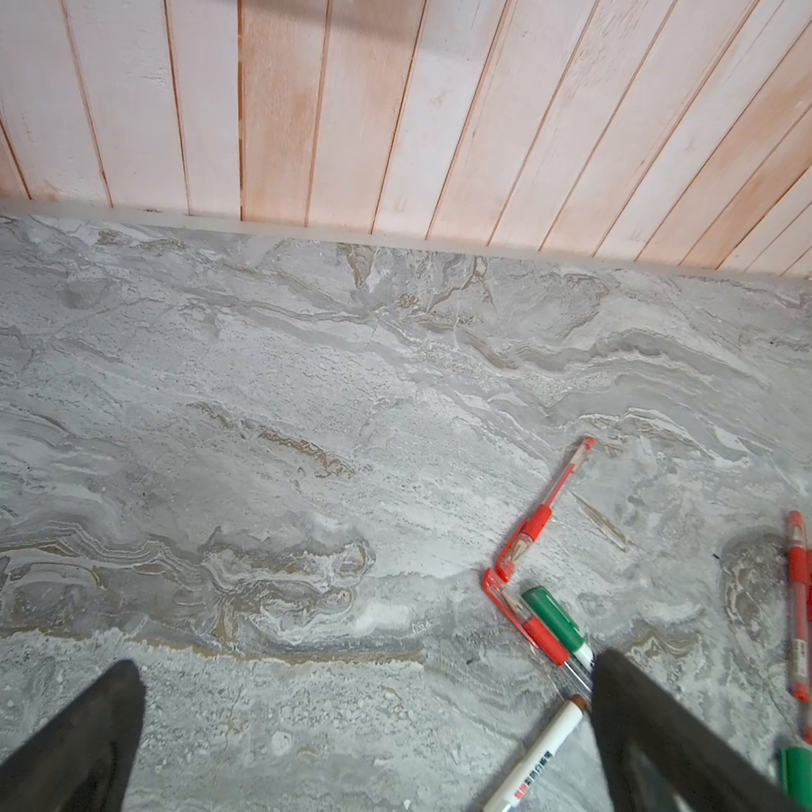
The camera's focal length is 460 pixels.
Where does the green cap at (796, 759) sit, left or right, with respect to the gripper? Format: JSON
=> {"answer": "right"}
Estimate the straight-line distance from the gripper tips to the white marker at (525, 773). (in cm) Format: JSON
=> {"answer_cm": 21.8}
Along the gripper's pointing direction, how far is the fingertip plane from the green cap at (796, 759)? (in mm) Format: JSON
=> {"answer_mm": 97}
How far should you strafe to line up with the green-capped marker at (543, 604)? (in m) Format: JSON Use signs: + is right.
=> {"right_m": 0.117}
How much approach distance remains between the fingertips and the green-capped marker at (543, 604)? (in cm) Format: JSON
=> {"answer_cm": 14.9}
